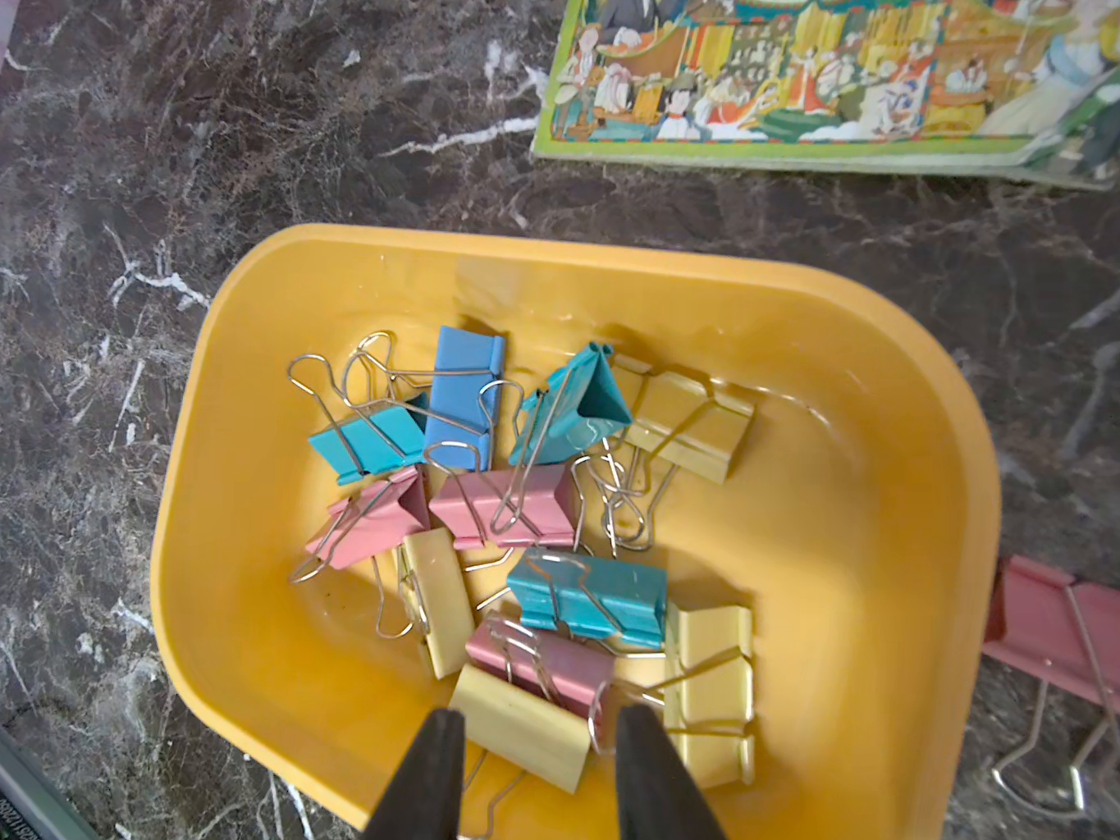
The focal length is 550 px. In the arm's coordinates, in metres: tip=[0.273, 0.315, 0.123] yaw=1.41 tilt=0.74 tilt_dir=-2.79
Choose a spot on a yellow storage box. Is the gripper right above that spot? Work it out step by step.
Yellow storage box: at (859, 410)
Going straight down, the gripper lands at: (652, 641)
Gap right in the picture ≈ 0.063 m
Gap up in the picture ≈ 0.067 m
Picture right, in the arm's axes = (cos(yaw), sin(yaw)) = (cos(1.41), sin(1.41)) = (0.160, 0.987)
Picture up, in the arm's axes = (-sin(yaw), cos(yaw)) = (-0.987, 0.160)
Move = gap right * picture right + gap up * picture up = 0.063 * (0.160, 0.987) + 0.067 * (-0.987, 0.160) = (-0.056, 0.073) m
Goal = tip + move = (0.273, 0.315) + (-0.056, 0.073) = (0.217, 0.388) m
Distance to move = sqrt((-0.056)^2 + 0.073^2) = 0.092 m
Lined up (within 0.02 m)? 0.092 >= 0.02, so no
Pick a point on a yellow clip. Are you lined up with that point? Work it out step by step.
Yellow clip: at (518, 742)
Going straight down, the gripper lands at: (652, 641)
Gap right in the picture ≈ -0.043 m
Gap up in the picture ≈ -0.032 m
Picture right, in the arm's axes = (cos(yaw), sin(yaw)) = (cos(1.41), sin(1.41)) = (0.160, 0.987)
Picture up, in the arm's axes = (-sin(yaw), cos(yaw)) = (-0.987, 0.160)
Move = gap right * picture right + gap up * picture up = -0.043 * (0.160, 0.987) + (-0.032) * (-0.987, 0.160) = (0.025, -0.048) m
Goal = tip + move = (0.273, 0.315) + (0.025, -0.048) = (0.298, 0.267) m
Distance to move = sqrt(0.025^2 + (-0.048)^2) = 0.054 m
Lined up (within 0.02 m)? 0.054 >= 0.02, so no
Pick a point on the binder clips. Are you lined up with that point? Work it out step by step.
Binder clips: at (498, 513)
Going straight down, the gripper lands at: (652, 641)
Gap right in the picture ≈ -0.056 m
Gap up in the picture ≈ 0.039 m
Picture right, in the arm's axes = (cos(yaw), sin(yaw)) = (cos(1.41), sin(1.41)) = (0.160, 0.987)
Picture up, in the arm's axes = (-sin(yaw), cos(yaw)) = (-0.987, 0.160)
Move = gap right * picture right + gap up * picture up = -0.056 * (0.160, 0.987) + 0.039 * (-0.987, 0.160) = (-0.047, -0.049) m
Goal = tip + move = (0.273, 0.315) + (-0.047, -0.049) = (0.226, 0.266) m
Distance to move = sqrt((-0.047)^2 + (-0.049)^2) = 0.068 m
Lined up (within 0.02 m)? 0.068 >= 0.02, so no
